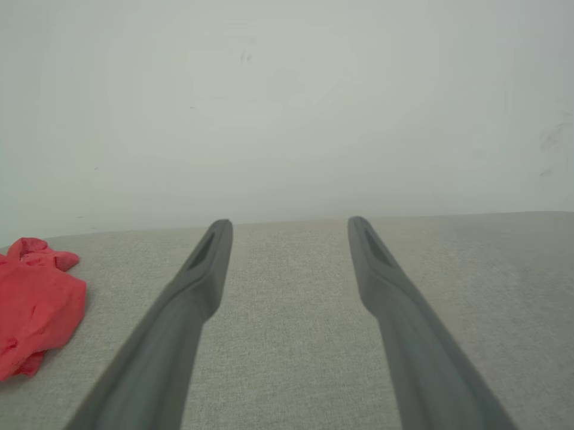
Can you measure the spot at [241, 298] to the spot at [400, 182] in cm?
About 51.2 cm.

How much distance separates the camera from the spot at [562, 401] in cm?
About 20.6 cm.

checking depth order, the spot at [485, 68] or the spot at [215, 378] nearer the camera?
The spot at [215, 378].

Calculate the distance from the spot at [562, 401] to the spot at [334, 353]. Use cm.
About 17.9 cm.

Does the camera see the spot at [400, 182] from a shorter distance than the spot at [241, 298]?
No.

